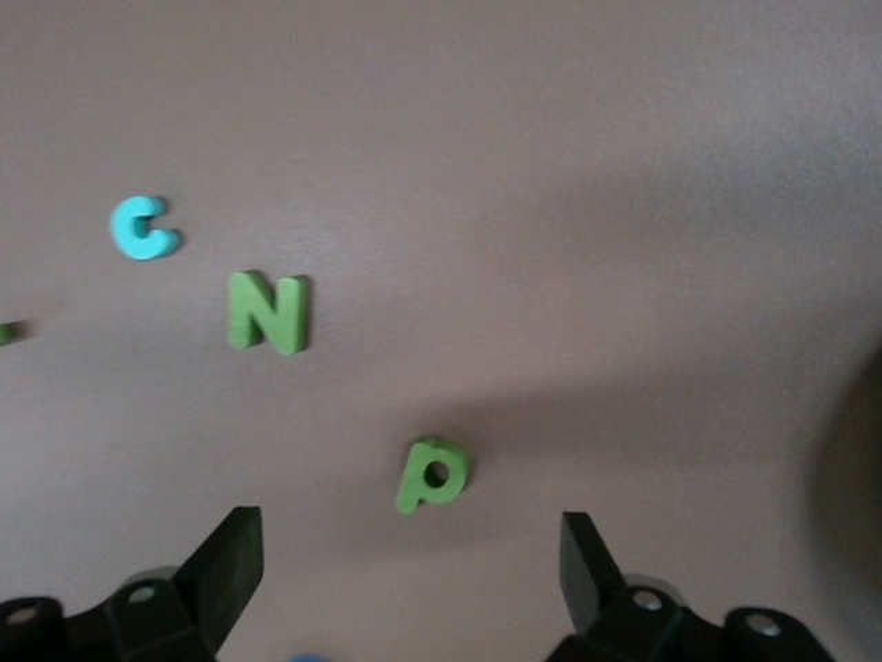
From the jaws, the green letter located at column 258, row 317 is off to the left as seen in the photo.
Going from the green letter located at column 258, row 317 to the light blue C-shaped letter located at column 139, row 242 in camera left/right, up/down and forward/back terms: 4.9 cm to the left, 3.1 cm up and 0.2 cm forward.
